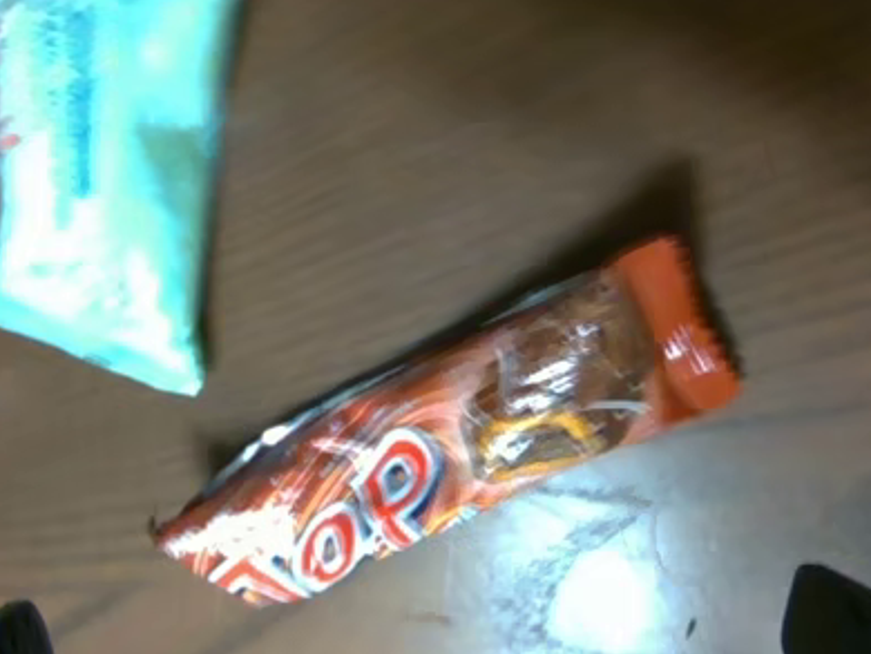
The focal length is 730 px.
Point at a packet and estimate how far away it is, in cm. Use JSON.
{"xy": [595, 367], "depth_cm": 16.6}
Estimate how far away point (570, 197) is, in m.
0.18
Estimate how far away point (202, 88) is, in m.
0.20
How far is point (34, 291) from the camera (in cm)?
22.6
